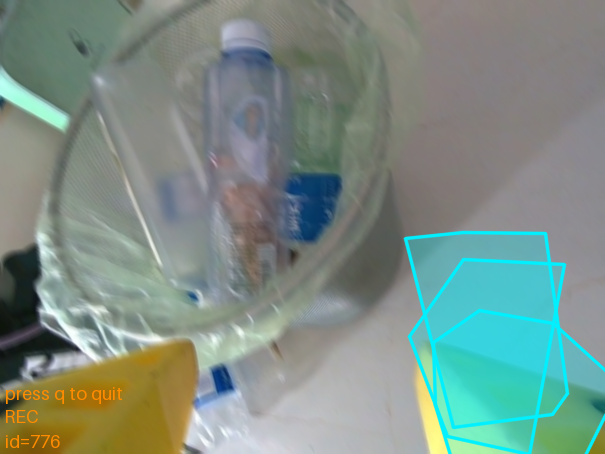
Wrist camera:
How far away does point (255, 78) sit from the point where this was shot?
23 centimetres
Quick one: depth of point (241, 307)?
20 centimetres
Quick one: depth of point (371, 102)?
20 centimetres
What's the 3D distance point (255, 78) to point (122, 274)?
18 centimetres
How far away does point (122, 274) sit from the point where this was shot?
28 centimetres
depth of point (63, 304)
24 centimetres
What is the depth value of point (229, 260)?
23 centimetres
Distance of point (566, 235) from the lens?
39 centimetres
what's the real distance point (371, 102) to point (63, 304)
23 centimetres
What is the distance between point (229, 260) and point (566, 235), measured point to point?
37 centimetres
